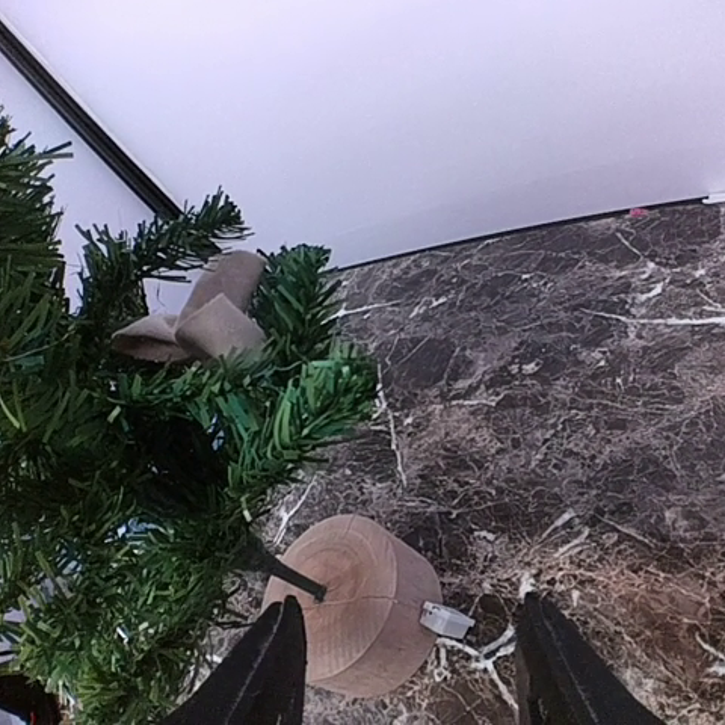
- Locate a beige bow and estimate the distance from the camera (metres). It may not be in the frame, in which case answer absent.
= (197,320), 0.18 m
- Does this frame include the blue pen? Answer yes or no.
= no
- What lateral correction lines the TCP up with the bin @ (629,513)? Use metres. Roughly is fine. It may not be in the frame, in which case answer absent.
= absent
